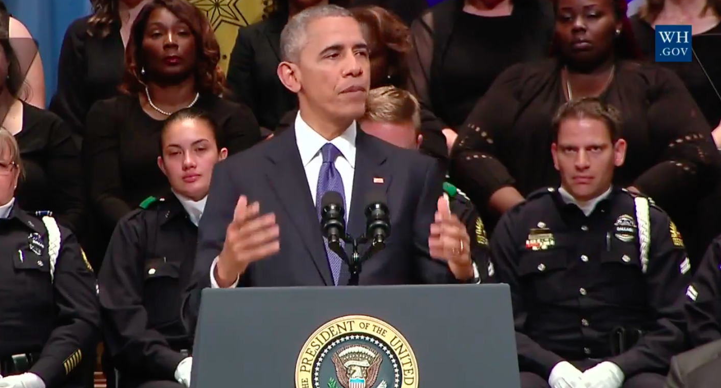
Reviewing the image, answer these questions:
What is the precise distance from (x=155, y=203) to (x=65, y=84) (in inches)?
73.1

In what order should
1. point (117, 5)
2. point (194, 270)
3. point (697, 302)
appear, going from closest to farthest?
point (194, 270) → point (697, 302) → point (117, 5)

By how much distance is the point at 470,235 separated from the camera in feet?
29.7

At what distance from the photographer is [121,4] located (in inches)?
452

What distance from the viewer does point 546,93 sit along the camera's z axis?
34.0ft

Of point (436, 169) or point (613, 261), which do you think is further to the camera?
point (613, 261)

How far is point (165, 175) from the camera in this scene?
10289mm

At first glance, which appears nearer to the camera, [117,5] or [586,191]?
[586,191]

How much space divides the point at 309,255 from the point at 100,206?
11.6 feet

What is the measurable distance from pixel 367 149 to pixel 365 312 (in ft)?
6.15

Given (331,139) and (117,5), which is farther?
(117,5)

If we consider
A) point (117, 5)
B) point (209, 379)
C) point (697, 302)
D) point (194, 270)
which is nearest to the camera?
point (209, 379)

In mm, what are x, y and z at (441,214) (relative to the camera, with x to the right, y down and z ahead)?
(198, 49, 6129)

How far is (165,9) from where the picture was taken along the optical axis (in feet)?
34.8

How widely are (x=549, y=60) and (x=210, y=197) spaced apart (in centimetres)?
363

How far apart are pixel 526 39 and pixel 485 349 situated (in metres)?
5.66

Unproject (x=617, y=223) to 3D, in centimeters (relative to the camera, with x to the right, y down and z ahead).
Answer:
(94, 11, 926)

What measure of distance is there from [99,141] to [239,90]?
1.05 metres

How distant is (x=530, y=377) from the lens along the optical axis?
8.73 m

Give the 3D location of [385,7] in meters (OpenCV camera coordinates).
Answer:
(0.12, -0.88, 11.91)

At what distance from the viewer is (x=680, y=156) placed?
10.00m

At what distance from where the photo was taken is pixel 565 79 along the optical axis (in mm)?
10398

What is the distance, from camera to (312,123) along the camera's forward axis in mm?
7320
